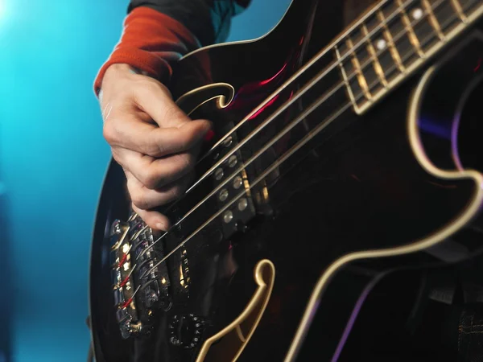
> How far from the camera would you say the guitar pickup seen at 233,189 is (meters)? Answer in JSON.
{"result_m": 0.499}
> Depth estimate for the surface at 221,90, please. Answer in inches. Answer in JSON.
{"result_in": 21.6}
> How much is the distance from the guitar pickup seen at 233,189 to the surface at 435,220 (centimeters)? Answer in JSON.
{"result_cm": 16.9}
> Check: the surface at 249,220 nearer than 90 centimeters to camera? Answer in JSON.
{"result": true}
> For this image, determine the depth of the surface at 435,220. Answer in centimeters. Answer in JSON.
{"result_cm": 39.3}
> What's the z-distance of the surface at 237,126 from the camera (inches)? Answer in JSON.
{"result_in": 20.3}
